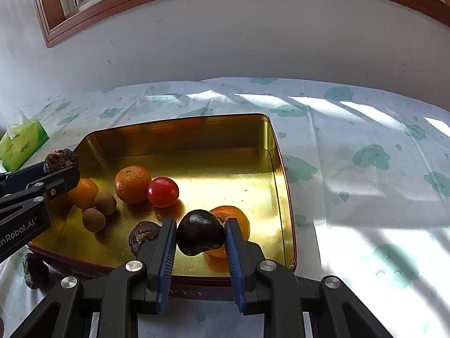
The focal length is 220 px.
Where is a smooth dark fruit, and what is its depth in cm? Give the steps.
Position in the image: (200, 229)
Endpoints: (192, 210), (205, 250)
Span in pixels = sqrt((205 - 192)^2 + (250 - 210)^2) = 42 px
Actual span ≈ 2.3 cm
Distance from the camera = focal length * actual span / span in pixels = 220 * 2.3 / 42 = 12.0 cm
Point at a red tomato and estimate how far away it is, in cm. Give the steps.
Position in the image: (162, 190)
Endpoints: (147, 192), (179, 192)
Span in pixels = 179 - 147 = 32 px
Actual span ≈ 3.1 cm
Distance from the camera = focal length * actual span / span in pixels = 220 * 3.1 / 32 = 21.3 cm
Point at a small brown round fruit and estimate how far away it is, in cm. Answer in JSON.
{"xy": [93, 219], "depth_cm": 19.5}
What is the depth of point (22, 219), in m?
0.09
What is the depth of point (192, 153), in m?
0.27
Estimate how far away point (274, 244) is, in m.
0.17
